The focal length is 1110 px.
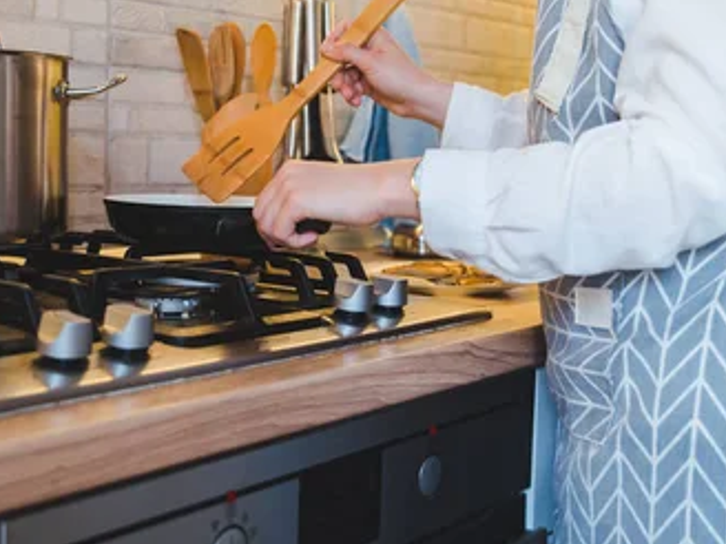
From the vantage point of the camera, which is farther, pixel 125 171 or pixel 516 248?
pixel 125 171

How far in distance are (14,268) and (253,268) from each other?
0.30 m

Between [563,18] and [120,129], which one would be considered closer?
[563,18]

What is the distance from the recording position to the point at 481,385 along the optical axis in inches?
39.9

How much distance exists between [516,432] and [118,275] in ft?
1.39

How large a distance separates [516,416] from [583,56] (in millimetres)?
349

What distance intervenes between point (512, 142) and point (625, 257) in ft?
1.42

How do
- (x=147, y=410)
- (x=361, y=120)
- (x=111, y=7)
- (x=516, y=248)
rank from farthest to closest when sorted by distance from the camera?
(x=361, y=120) → (x=111, y=7) → (x=516, y=248) → (x=147, y=410)

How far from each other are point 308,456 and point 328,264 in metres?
0.34

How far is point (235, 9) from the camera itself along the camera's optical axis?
164 cm

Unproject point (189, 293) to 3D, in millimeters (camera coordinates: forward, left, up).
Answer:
(924, 145, -17)

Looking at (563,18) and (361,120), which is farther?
(361,120)

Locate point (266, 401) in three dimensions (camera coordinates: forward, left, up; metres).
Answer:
(0.73, 0.06, -0.09)

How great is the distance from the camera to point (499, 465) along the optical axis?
3.45ft

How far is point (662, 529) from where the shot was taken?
0.92m

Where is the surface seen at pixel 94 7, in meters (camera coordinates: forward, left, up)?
(1.44, 0.35, 0.35)

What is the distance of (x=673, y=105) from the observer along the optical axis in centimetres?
78

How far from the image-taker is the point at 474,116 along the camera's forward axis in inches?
48.6

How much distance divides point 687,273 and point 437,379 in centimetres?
22

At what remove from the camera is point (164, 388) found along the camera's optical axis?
71cm

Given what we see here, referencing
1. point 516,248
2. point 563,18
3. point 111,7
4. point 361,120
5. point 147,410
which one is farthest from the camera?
point 361,120

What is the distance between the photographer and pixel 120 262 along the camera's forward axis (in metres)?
1.03

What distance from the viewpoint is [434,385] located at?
916mm
